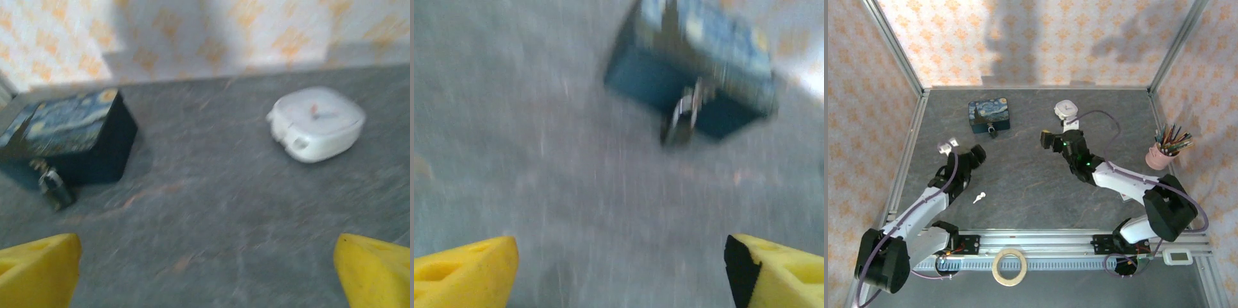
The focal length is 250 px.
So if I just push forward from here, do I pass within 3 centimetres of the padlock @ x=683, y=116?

no

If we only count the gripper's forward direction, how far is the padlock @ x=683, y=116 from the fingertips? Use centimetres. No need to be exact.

18

